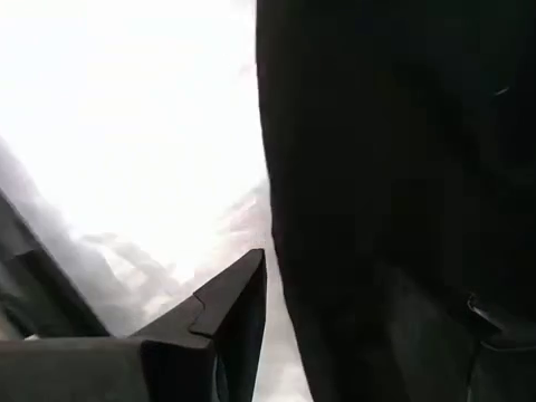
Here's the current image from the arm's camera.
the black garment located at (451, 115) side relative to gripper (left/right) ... Right.
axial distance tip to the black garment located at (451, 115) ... 2.1 centimeters.
